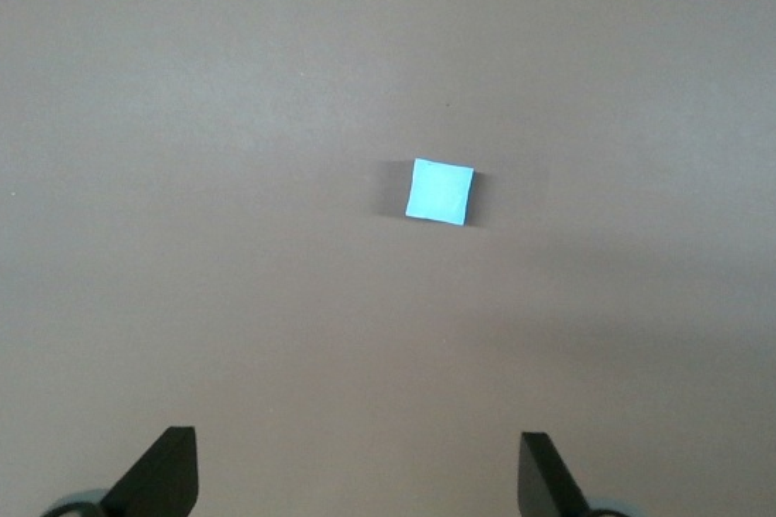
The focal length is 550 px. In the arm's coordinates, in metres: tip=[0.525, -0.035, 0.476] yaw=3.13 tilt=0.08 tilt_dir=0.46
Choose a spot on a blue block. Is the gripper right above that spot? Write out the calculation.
Blue block: at (440, 185)
Where the gripper would land: (415, 257)
Gap right in the image ≈ 0.029 m
Gap up in the image ≈ 0.082 m
Image right, in the arm's axes = (cos(yaw), sin(yaw)) = (cos(3.13), sin(3.13)) = (-1.000, 0.012)
Image up, in the arm's axes = (-sin(yaw), cos(yaw)) = (-0.012, -1.000)
Move = gap right · image right + gap up · image up = 0.029 · (-1.000, 0.012) + 0.082 · (-0.012, -1.000) = (-0.030, -0.082) m
New position = tip + move = (0.525, -0.035) + (-0.030, -0.082) = (0.495, -0.117) m
Length of the move = √((-0.030)² + (-0.082)²) = 0.087 m
Lined up (within 0.02 m)? 0.087 ≥ 0.02, so no
